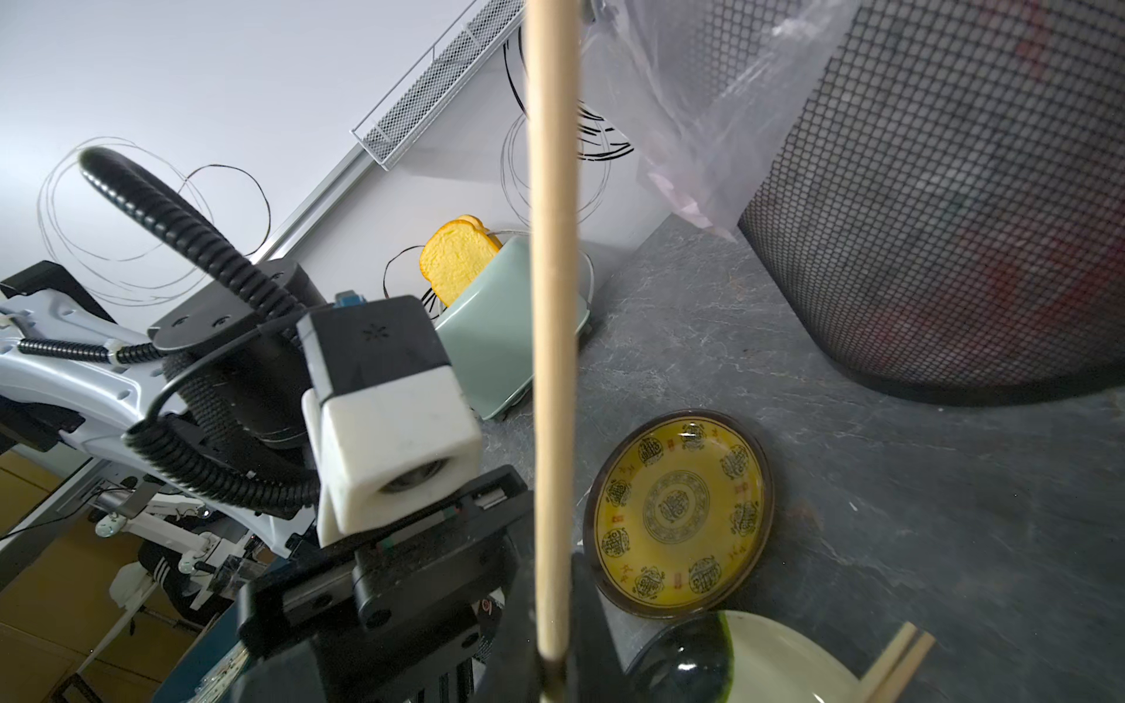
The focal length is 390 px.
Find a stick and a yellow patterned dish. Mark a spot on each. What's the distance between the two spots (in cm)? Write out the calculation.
Stick: pixel (552, 25), depth ≈ 3.8 cm
Yellow patterned dish: pixel (677, 521), depth ≈ 28.3 cm
Gap across the image ≈ 17.0 cm
Depth gap = 28.3 − 3.8 = 24.5 cm
Distance = √(gap across the image² + depth gap²) = √(17.0² + 24.5²) = 29.8 cm
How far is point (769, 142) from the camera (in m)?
0.157
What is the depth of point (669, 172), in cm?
19.3
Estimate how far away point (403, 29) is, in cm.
56.0
